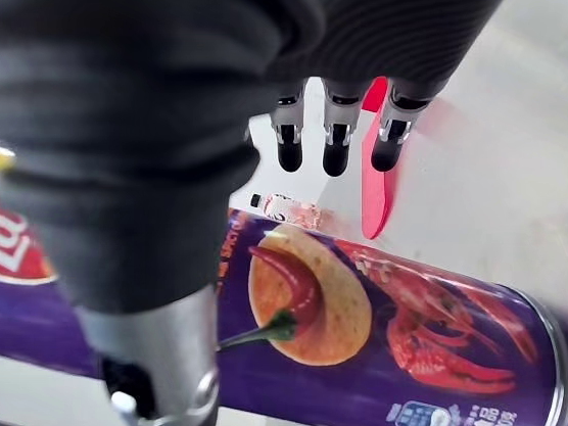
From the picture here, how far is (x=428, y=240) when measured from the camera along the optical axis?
22.1 centimetres

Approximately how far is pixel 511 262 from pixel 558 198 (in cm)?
3.4

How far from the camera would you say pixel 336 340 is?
0.087 meters

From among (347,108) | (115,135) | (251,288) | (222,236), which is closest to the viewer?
(115,135)

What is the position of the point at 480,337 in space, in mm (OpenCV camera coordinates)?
(62, 39, 96)

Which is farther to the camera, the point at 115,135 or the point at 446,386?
the point at 446,386

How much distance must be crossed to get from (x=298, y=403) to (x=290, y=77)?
0.090 meters

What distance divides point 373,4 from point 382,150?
0.101 m

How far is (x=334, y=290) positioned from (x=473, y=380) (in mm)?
50

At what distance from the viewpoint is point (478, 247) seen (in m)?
0.170

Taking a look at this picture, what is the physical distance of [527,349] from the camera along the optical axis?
9.8cm

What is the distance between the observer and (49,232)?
1.99 inches

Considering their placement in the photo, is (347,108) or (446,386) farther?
(347,108)

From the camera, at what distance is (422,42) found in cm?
7.2

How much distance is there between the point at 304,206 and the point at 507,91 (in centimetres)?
49.8

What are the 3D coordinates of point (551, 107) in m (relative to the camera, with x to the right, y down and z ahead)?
(0.133, -0.052, 0.153)

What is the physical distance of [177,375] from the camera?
66 mm

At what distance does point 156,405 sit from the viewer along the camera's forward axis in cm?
6.6

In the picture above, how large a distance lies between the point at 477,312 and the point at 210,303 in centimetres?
8.7

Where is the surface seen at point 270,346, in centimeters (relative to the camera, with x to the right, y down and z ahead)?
(-0.4, 3.7, 8.4)

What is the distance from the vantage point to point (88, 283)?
0.182 feet

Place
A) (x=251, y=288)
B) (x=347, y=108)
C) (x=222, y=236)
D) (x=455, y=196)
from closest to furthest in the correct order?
(x=222, y=236), (x=251, y=288), (x=347, y=108), (x=455, y=196)

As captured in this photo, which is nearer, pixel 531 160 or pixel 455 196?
pixel 531 160
